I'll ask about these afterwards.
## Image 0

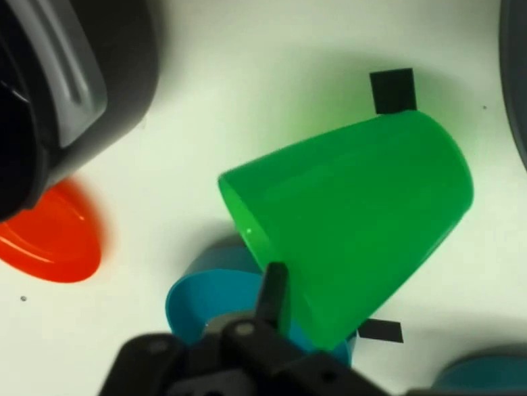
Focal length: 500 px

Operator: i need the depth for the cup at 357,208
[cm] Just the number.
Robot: 16.3
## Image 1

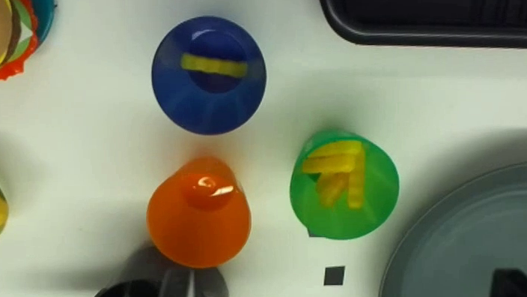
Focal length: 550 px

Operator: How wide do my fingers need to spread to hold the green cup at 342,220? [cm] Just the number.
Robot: 7.8
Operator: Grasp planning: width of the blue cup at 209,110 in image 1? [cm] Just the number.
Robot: 8.1
